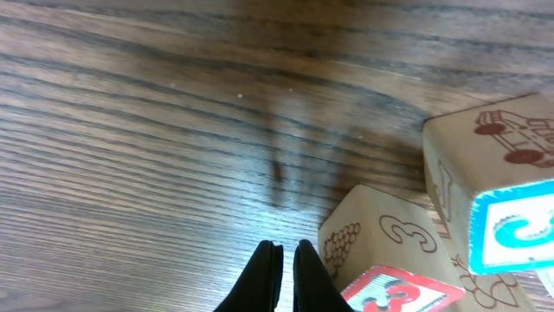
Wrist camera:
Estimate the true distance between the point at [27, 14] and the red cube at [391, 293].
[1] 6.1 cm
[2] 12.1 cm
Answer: 2
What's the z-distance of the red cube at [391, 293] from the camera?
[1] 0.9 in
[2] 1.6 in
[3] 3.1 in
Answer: 3
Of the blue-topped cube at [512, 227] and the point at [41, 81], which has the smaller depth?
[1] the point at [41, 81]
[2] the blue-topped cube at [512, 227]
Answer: 2
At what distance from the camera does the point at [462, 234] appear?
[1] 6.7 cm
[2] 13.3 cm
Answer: 1
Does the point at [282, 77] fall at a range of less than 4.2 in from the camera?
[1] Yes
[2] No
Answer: 1
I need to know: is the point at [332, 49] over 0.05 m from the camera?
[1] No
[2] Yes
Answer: 2
